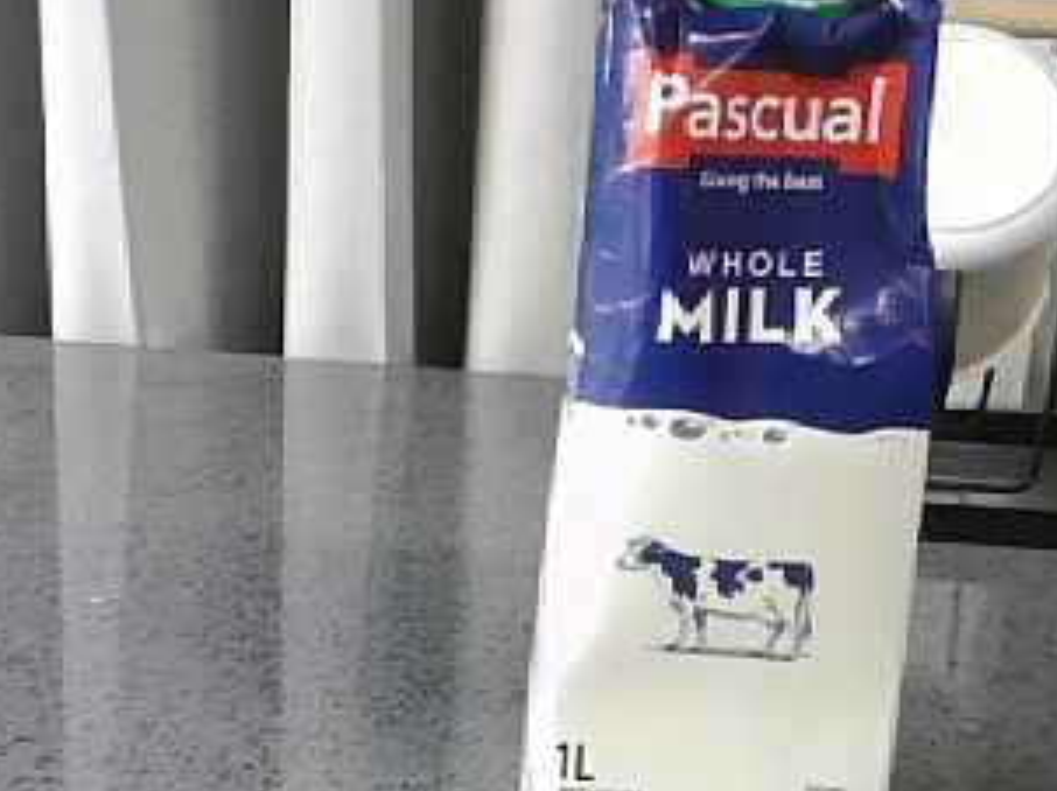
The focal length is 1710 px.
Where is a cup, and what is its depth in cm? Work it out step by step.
Location: (1009, 134)
Edge pixels: (1009, 40), (1009, 348)
Size in the image = 348 - 40 = 308 px
True size ≈ 9.9 cm
Depth = focal length * true size / size in the image = 1710 * 9.9 / 308 = 55.0 cm
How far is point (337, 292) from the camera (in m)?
0.778
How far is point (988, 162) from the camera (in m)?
0.526
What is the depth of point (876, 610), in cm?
33.8
